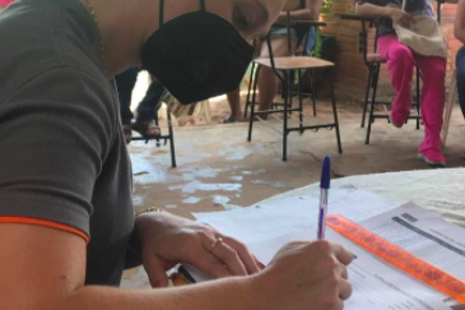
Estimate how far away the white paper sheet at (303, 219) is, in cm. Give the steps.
Edge pixels: (194, 214), (395, 204)
Physical size: about 34.1 cm
Size in the image = sqrt((395 - 194)^2 + (214 - 204)^2) = 201 px
Focal length: about 740 px
Distance = focal length * physical size / size in the image = 740 * 34.1 / 201 = 125.5 cm
